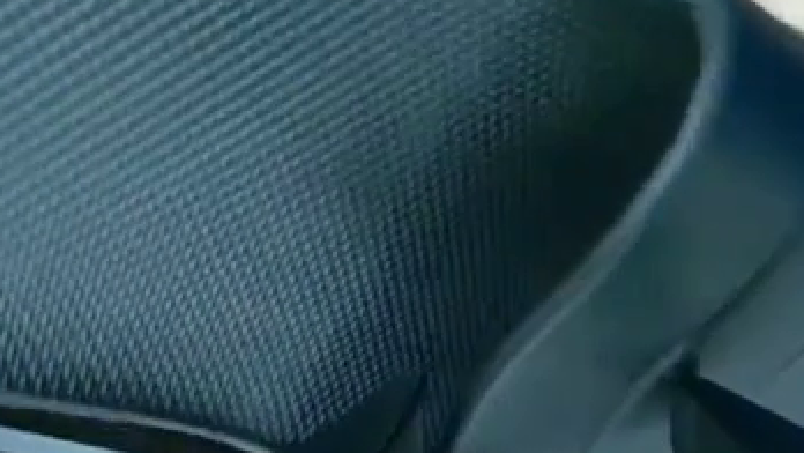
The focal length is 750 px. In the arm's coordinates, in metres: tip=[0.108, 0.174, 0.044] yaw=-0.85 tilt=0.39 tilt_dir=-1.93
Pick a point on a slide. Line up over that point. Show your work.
Slide: at (204, 132)
Going straight down, the gripper lands at: (551, 399)
Error right in the image ≈ -0.047 m
Error up in the image ≈ 0.029 m
Image right, in the arm's axes = (cos(yaw), sin(yaw)) = (cos(-0.85), sin(-0.85)) = (0.660, -0.751)
Image up, in the arm's axes = (-sin(yaw), cos(yaw)) = (0.751, 0.660)
Move = error right · image right + error up · image up = -0.047 · (0.660, -0.751) + 0.029 · (0.751, 0.660) = (-0.009, 0.054) m
New position = tip + move = (0.108, 0.174) + (-0.009, 0.054) = (0.099, 0.228) m
Length of the move = √((-0.009)² + 0.054²) = 0.055 m
Lined up before the move (within 0.02 m)? 0.055 ≥ 0.02, so no
